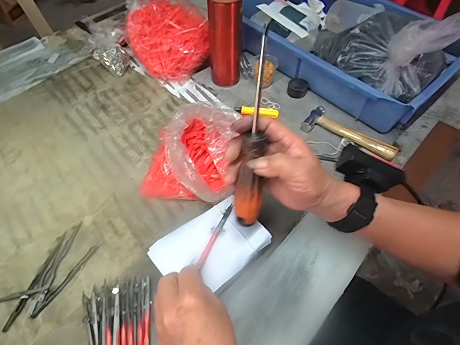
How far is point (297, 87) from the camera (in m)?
0.549
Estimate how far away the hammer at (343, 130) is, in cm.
49.1
